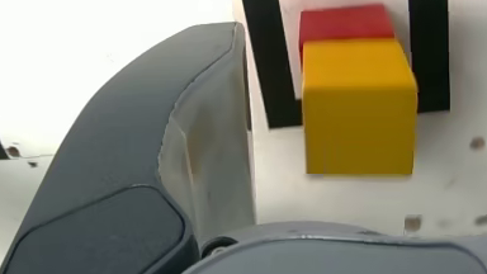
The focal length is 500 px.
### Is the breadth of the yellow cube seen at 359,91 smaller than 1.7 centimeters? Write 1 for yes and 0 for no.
0

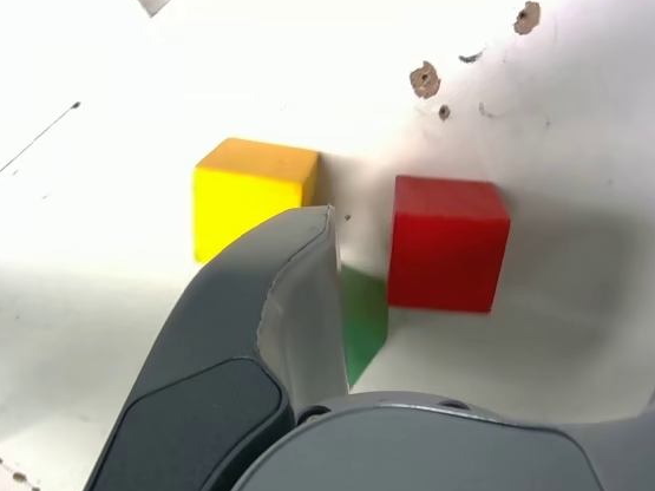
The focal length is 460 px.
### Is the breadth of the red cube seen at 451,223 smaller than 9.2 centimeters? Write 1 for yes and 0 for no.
1

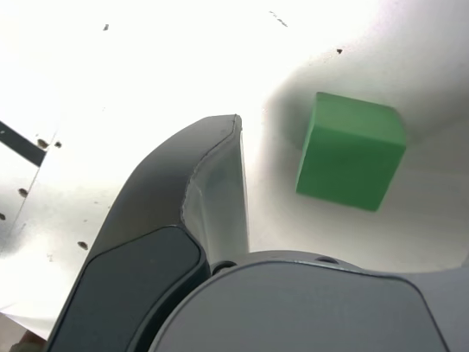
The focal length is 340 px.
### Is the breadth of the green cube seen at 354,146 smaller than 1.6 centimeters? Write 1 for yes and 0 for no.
0

